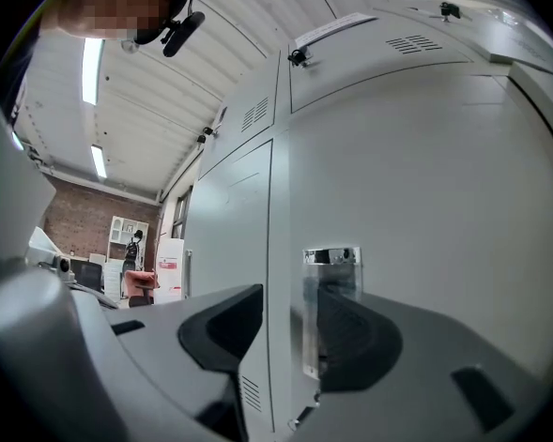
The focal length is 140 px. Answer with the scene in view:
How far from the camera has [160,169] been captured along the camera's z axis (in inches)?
106.49

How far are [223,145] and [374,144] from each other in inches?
11.83

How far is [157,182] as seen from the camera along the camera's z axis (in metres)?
3.24

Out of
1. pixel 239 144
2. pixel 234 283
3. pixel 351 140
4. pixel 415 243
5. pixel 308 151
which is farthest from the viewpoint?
pixel 239 144

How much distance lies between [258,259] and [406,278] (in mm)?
132

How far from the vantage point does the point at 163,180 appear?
3194 mm

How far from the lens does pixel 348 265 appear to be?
107mm

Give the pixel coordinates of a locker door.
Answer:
(434, 215)

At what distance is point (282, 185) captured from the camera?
5.95 inches

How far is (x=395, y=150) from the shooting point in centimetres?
8.2

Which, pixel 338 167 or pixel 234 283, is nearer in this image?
pixel 338 167

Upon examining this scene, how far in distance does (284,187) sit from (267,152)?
70 mm

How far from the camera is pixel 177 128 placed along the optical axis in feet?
5.75

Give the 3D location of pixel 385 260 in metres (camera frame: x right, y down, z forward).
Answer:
(0.072, 0.027, 0.078)

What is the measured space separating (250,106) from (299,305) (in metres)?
0.37

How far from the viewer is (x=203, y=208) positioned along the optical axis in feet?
0.92

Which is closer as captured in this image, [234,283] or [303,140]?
[303,140]

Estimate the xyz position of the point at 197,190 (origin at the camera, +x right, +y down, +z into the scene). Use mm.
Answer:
(-201, -78, 334)
